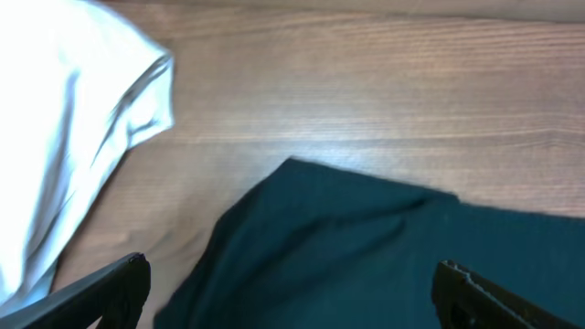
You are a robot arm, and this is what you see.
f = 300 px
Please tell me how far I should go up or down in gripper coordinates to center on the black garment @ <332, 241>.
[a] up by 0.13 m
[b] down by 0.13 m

[b]

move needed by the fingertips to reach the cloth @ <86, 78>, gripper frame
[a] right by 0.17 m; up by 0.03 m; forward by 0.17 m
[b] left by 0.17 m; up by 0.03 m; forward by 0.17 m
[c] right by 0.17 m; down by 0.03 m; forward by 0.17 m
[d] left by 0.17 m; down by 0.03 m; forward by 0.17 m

[b]

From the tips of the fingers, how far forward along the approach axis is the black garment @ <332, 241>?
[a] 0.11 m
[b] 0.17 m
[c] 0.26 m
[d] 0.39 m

[b]

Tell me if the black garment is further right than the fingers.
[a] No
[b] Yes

[b]

